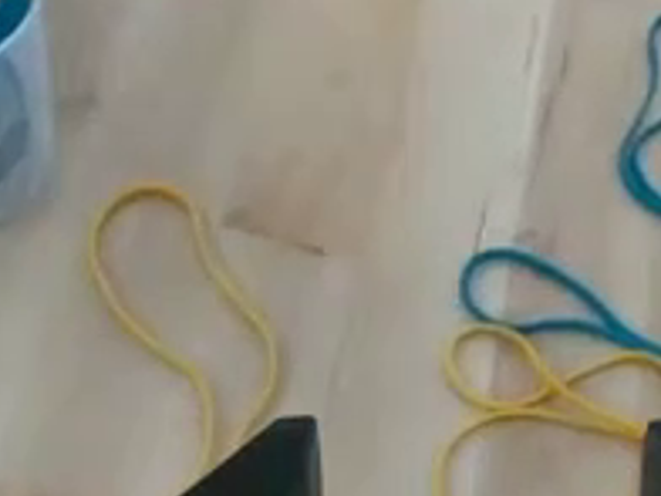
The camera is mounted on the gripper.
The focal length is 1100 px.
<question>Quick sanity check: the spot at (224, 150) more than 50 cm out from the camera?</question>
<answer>nope</answer>
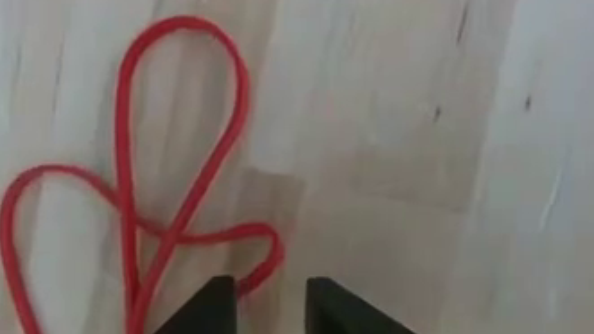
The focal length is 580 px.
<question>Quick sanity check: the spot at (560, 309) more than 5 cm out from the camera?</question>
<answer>yep</answer>
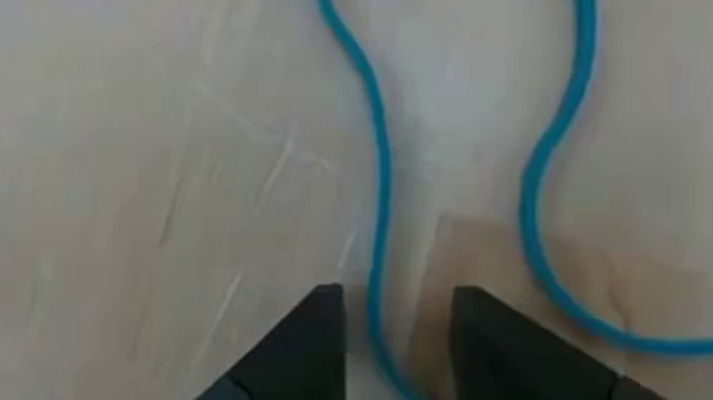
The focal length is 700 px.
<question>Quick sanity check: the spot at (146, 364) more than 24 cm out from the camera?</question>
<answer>nope</answer>
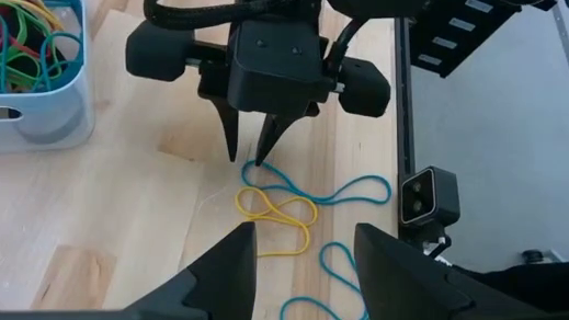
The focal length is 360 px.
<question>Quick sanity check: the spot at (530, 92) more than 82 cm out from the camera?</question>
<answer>yep</answer>
